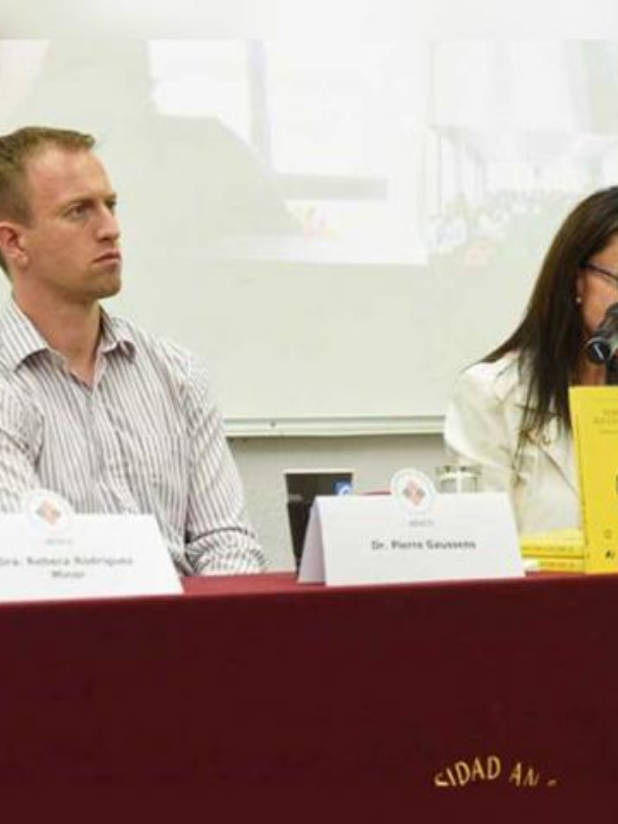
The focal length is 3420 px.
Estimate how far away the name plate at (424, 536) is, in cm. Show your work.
Edge pixels: (305, 535), (516, 523)
True span ≈ 22.5 cm
Apparent span = sqrt((516 - 305)^2 + (535 - 523)^2) = 211 px
Distance = focal length * true span / apparent span = 3420 * 22.5 / 211 = 364.7 cm
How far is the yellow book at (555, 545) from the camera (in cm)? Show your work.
Edge pixels: (520, 544), (582, 542)
True span ≈ 7.0 cm
Apparent span = sqrt((582 - 520)^2 + (544 - 542)^2) = 62 px
Distance = focal length * true span / apparent span = 3420 * 7.0 / 62 = 386.1 cm
